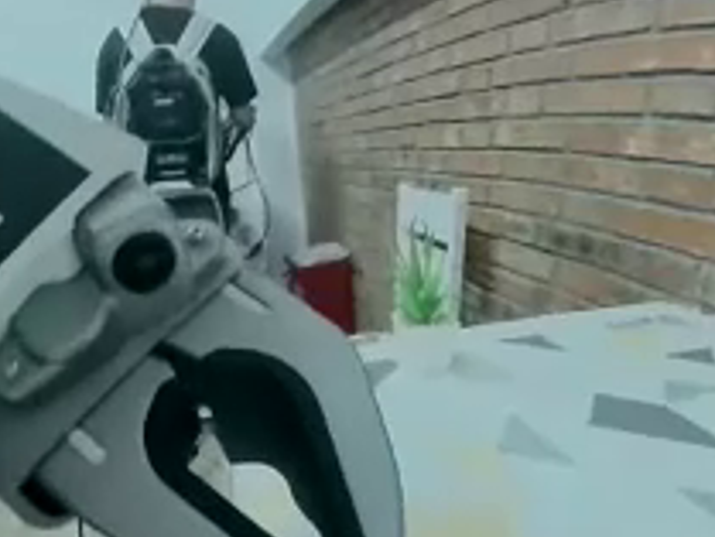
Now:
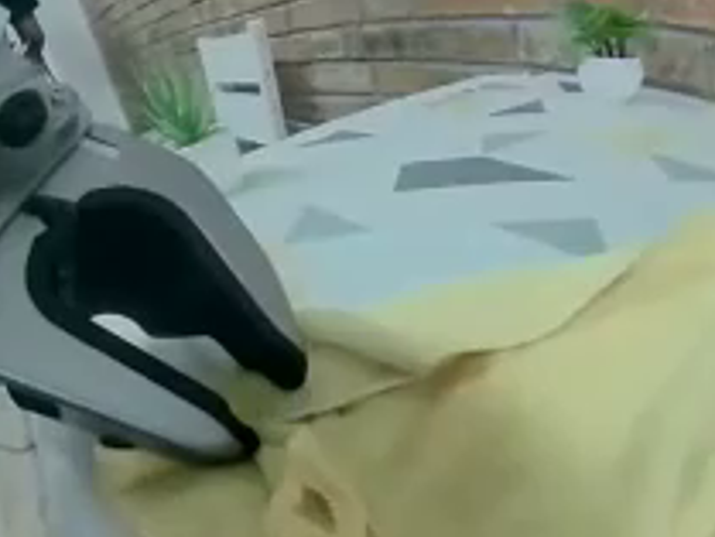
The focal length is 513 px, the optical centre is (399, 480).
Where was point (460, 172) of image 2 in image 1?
[637, 417]
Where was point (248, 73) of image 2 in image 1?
[439, 230]
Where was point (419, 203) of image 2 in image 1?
[601, 442]
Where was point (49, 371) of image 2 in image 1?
moved
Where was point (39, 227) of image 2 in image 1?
moved
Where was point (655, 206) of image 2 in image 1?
out of view
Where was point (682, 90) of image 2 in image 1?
out of view
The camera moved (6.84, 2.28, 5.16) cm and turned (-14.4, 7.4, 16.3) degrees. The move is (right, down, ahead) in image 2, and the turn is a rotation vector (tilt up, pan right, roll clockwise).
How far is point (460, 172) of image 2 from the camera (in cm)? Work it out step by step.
Same point in image 1: (637, 417)
Lens distortion: too large to triangulate
Estimated depth ~ 32.0 cm
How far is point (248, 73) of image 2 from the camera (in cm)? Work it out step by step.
Same point in image 1: (439, 230)
Lens distortion: too large to triangulate
Estimated depth ~ 84.1 cm
